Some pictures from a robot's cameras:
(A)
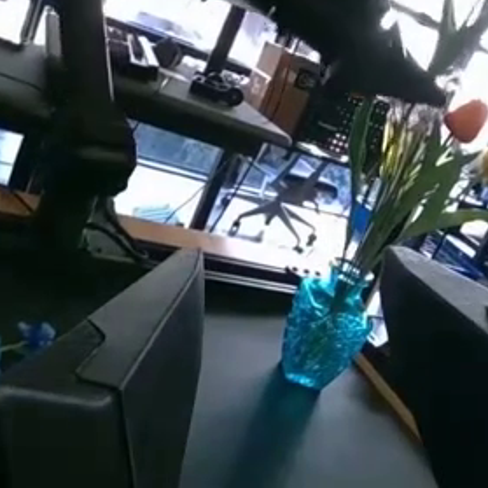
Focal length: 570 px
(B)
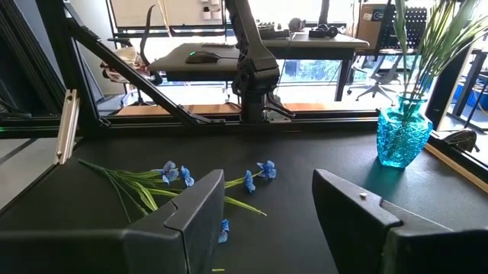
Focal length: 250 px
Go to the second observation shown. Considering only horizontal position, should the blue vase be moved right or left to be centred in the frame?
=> Left
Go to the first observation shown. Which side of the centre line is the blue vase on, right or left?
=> Right
